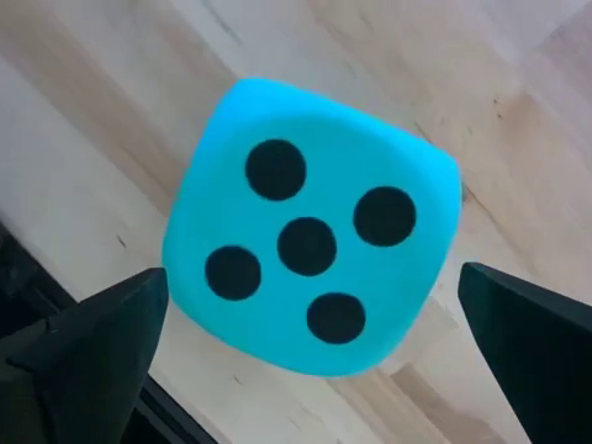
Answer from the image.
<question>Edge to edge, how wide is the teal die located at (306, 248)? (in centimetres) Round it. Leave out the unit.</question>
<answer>8</answer>
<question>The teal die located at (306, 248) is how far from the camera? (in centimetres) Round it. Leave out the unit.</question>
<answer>12</answer>
